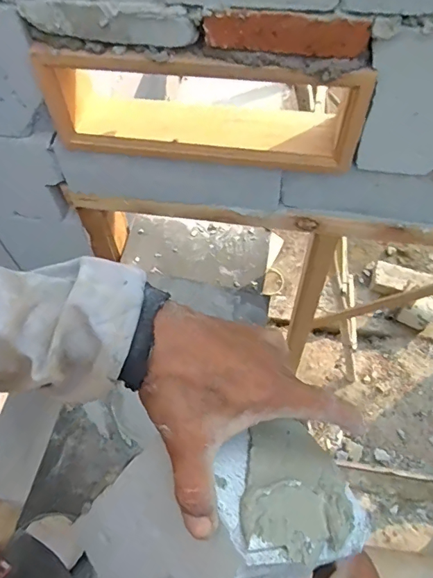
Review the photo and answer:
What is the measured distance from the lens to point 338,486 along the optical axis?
30.1 centimetres

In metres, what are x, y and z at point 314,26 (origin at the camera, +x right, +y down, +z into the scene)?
(0.107, -0.285, 0.492)

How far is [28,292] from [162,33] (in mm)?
418

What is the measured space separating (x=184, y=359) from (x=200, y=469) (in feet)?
0.199

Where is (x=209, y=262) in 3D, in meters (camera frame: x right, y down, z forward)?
(-0.015, -0.055, 0.963)

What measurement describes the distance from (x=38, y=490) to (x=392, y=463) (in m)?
2.339

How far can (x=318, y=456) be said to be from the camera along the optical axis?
1.025 feet

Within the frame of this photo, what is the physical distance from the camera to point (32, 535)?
0.606 m

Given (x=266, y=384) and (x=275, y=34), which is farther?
(x=275, y=34)

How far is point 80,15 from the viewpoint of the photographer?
0.529 meters

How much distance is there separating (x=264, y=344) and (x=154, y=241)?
2.361ft

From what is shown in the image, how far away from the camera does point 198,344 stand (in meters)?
0.259

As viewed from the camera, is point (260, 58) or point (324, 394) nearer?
point (324, 394)

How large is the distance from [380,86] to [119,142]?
0.373m

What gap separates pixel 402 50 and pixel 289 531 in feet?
1.622

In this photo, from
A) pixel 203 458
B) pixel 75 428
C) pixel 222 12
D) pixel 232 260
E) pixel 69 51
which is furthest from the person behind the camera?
pixel 232 260

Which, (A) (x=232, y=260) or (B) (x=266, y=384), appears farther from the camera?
(A) (x=232, y=260)

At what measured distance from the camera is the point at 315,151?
0.644m

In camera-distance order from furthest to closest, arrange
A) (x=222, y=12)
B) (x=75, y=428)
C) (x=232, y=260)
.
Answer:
(x=232, y=260), (x=75, y=428), (x=222, y=12)

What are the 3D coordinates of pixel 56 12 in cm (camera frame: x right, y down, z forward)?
(-18.6, -32.2, 52.7)

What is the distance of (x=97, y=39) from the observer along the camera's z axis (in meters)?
0.545

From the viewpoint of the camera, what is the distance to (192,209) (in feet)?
2.608

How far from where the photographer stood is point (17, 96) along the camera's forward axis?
25.28 inches
